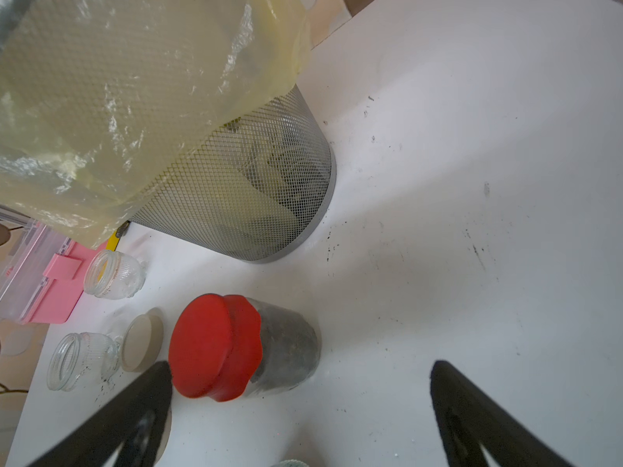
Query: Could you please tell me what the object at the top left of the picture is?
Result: It is a grey mesh bin lined with a yellowish plastic bag.
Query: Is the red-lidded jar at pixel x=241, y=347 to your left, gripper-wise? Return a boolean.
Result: True
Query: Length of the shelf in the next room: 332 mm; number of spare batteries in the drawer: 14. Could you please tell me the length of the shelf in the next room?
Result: The shelf in the next room is 332 mm long.
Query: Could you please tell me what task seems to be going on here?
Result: The gripper seems to be getting ready to handle one of the items on the white table.
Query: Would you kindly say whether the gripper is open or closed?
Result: It is open.
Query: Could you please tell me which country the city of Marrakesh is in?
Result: Marrakesh is in Morocco.
